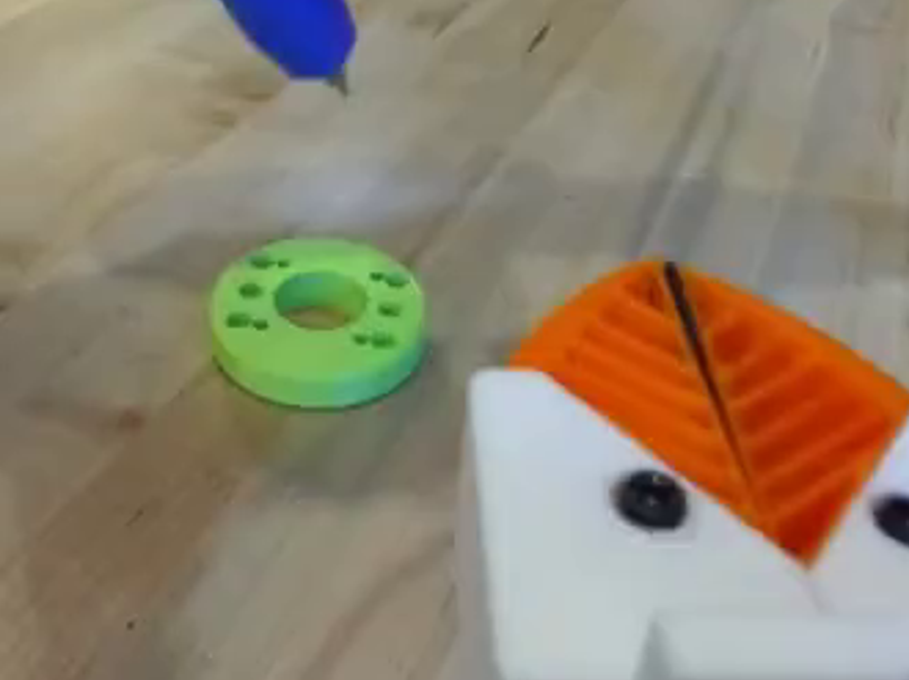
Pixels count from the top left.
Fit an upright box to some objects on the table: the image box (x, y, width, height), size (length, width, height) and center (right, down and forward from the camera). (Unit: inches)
- green plastic ring: [209, 240, 215, 167]; [3.3, 3.2, 0.9]; [-2.2, -0.2, 16.1] in

